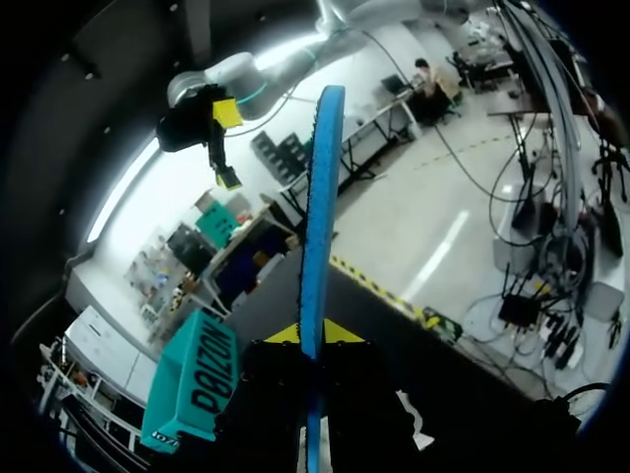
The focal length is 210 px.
Input: Is it pixel (383, 122) or pixel (202, 176) that's farther from the camera?
Output: pixel (383, 122)
Input: Is it pixel (470, 308) or pixel (303, 150) that's farther from the camera?
Output: pixel (303, 150)
Input: Find the real distance, not the image one, between pixel (276, 127) and pixel (303, 150). (in feet) Leave out the unit.
Output: 2.1
Input: What is the true 3D distance from pixel (162, 282) to pixel (202, 176)? (in feet) Leave out the unit.
Output: 5.7
